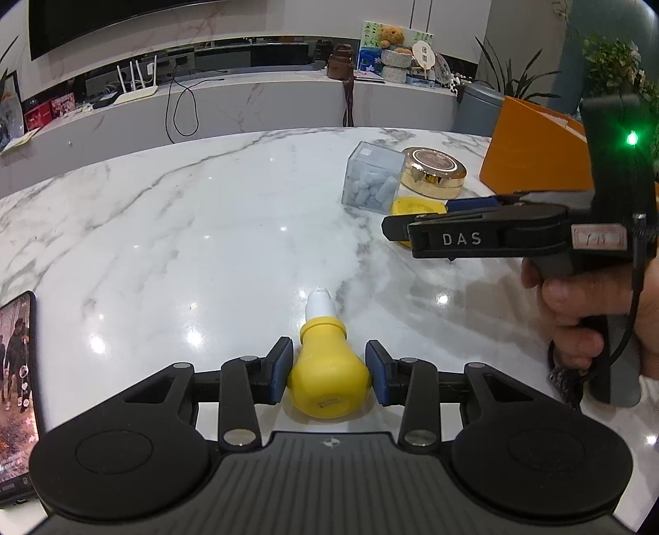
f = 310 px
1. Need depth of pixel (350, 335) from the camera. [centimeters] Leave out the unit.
18.0
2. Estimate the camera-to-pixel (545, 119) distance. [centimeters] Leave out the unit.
22.7
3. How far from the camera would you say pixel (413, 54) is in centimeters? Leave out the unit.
119.0
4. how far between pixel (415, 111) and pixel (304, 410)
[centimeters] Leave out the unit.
147.9
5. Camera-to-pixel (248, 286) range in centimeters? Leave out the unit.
19.9
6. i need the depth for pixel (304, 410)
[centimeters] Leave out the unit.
12.2
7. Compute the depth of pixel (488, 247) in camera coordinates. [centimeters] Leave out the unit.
13.8
